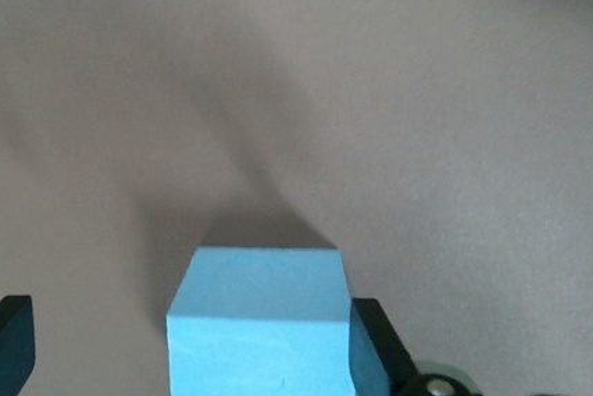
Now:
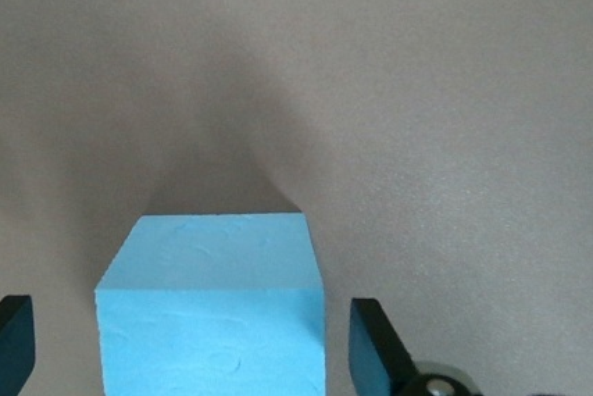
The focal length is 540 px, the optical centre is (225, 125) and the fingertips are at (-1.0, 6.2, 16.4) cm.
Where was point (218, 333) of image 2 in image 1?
[266, 355]
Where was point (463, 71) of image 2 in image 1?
[483, 131]
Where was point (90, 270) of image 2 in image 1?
[158, 296]
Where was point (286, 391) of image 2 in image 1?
out of view
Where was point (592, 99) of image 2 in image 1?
out of view
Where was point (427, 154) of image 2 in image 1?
[449, 203]
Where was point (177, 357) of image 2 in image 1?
[231, 374]
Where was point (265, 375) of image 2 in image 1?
[305, 393]
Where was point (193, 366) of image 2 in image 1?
[245, 381]
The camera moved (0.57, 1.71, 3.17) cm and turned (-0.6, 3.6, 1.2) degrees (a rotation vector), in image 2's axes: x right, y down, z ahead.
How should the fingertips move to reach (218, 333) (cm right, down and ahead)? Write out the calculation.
In image 1: (266, 355)
Lens distortion: small
Corrected for the turn = (266, 355) rotated by (0.6, -3.6, -1.2) degrees = (237, 347)
Shift in x = 237 - 218 = 19 px
Pixels from centre = 237 - 225 = 12 px
Depth = (focal length · move right - pixels from centre · move ahead) / shift = (540 · 0.57 - 12 · 3.17) / 19 = (307.8 - 38.04) / 19 = 269.76 / 19 = 14.2 cm
Right of the camera = (x - centre x) · depth / focal length = (218 - 225) · 14.2 / 540 = -0.2 cm
Down from the camera = (y - centre y) · depth / focal length = (333 - 125) · 14.2 / 540 = 5.5 cm
Offset = (right, down, depth) - fingertips = (-0.2, 5.5, 14.2) - (-1.0, 6.2, 16.4) = (0.8, -0.7, -2.2) cm
Is that point where the fingertips would close? yes
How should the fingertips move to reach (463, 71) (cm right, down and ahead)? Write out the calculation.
In image 1: (483, 131)
Lens distortion: small
Corrected for the turn = (483, 131) rotated by (0.6, -3.6, -1.2) degrees = (442, 120)
Shift in y = 120 - 71 = 49 px
Pixels from centre = 120 - 125 = -5 px
Depth = (focal length · move down - pixels from centre · move ahead) / shift = (540 · 1.71 - (-5) · 3.17) / 49 = (923.4 - (-15.85)) / 49 = 939.25 / 49 = 19.2 cm
Right of the camera = (x - centre x) · depth / focal length = (463 - 225) · 19.2 / 540 = 8.5 cm
Down from the camera = (y - centre y) · depth / focal length = (71 - 125) · 19.2 / 540 = -1.9 cm
Offset = (right, down, depth) - fingertips = (8.5, -1.9, 19.2) - (-1.0, 6.2, 16.4) = (9.5, -8.1, 2.8) cm
Is that point where the fingertips would close? no
